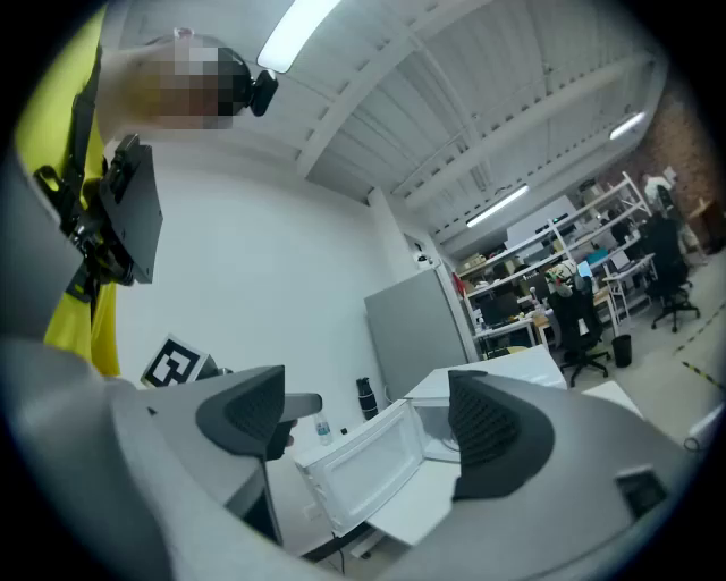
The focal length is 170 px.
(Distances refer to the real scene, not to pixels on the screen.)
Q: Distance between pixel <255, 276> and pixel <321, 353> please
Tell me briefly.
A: Somewhere around 55.3 centimetres.
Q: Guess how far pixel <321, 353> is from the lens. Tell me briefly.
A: 89.5 centimetres or so.
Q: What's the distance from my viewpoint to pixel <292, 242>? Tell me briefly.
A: Approximately 107.4 centimetres.
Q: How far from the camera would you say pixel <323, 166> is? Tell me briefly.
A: I'd say 157.8 centimetres.
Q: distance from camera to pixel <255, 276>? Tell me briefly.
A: The camera is 83.0 centimetres from pixel <255, 276>.
